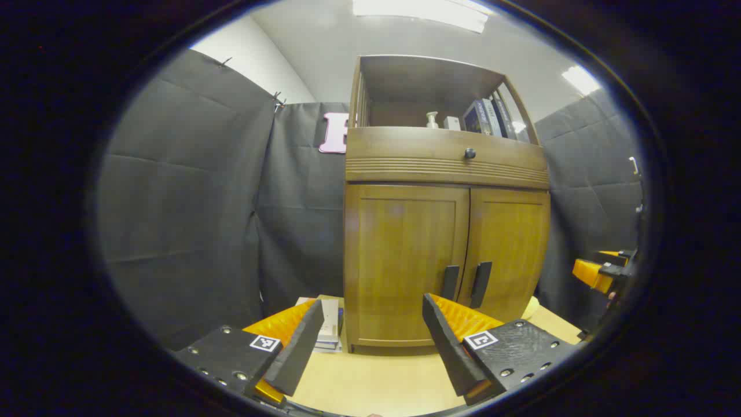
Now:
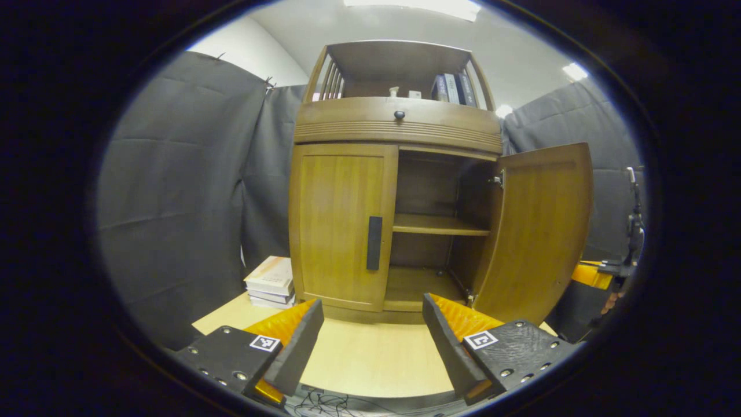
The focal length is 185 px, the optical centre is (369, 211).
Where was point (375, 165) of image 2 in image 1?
[447, 211]
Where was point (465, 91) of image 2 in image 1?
[503, 119]
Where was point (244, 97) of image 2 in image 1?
[252, 114]
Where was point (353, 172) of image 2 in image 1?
[424, 218]
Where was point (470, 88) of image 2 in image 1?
[507, 116]
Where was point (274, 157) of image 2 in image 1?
[291, 185]
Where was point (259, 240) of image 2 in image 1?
[280, 278]
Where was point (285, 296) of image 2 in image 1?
[334, 343]
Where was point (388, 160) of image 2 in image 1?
[460, 205]
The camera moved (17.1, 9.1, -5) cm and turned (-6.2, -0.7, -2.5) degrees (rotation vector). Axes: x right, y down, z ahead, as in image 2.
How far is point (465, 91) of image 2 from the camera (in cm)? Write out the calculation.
Match in image 1: (503, 119)
Lens distortion: too large to triangulate
Estimated depth ≈ 47.4 cm
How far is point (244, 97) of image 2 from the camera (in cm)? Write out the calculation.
Match in image 1: (252, 114)
Lens distortion: too large to triangulate
Estimated depth ≈ 78.8 cm
